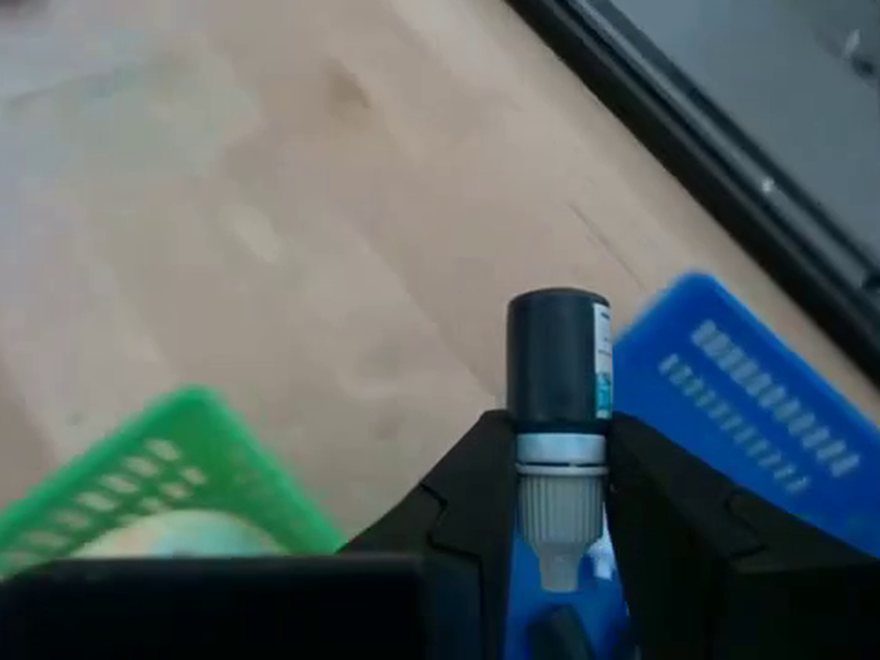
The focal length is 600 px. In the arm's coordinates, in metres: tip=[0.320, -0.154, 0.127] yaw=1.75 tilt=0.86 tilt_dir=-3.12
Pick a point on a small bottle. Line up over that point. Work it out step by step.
Small bottle: pixel (558, 407)
Where the gripper would land: (555, 434)
Gap right in the image ≈ -0.003 m
Gap up in the image ≈ 0.000 m
Image right, in the arm's axes = (cos(yaw), sin(yaw)) = (cos(1.75), sin(1.75)) = (-0.178, 0.984)
Image up, in the arm's axes = (-sin(yaw), cos(yaw)) = (-0.984, -0.178)
Move = gap right · image right + gap up · image up = -0.003 · (-0.178, 0.984) + 0.000 · (-0.984, -0.178) = (0.001, -0.003) m
New position = tip + move = (0.320, -0.154) + (0.001, -0.003) = (0.321, -0.157) m
Distance to move = √(0.001² + (-0.003)²) = 0.003 m
Lined up before the move (within 0.02 m)? 0.003 < 0.02, so yes
